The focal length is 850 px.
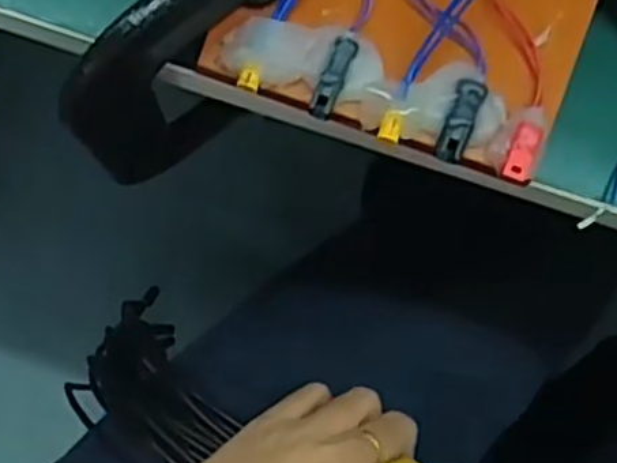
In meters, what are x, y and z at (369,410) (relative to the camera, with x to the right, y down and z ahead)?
(0.028, 0.084, 0.387)

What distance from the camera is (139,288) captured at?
109.5 cm

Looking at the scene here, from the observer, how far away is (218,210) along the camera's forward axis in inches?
42.85

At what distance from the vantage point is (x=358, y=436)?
36.8cm

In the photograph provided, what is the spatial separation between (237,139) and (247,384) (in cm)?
66.2

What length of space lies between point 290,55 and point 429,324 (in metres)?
0.21

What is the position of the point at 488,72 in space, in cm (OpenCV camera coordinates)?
(5.8, -5.1, 29.5)

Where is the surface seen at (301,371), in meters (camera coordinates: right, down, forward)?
(-0.005, 0.075, 0.442)

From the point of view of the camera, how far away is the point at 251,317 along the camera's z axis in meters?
0.46

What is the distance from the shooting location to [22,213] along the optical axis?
1055 millimetres

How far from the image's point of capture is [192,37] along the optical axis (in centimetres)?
29.4

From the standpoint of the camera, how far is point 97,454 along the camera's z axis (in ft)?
1.43

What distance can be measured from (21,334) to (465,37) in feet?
2.95

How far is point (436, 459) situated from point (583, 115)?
0.21 metres

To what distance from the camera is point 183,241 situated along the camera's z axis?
42.84 inches

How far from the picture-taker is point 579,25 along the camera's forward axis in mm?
300
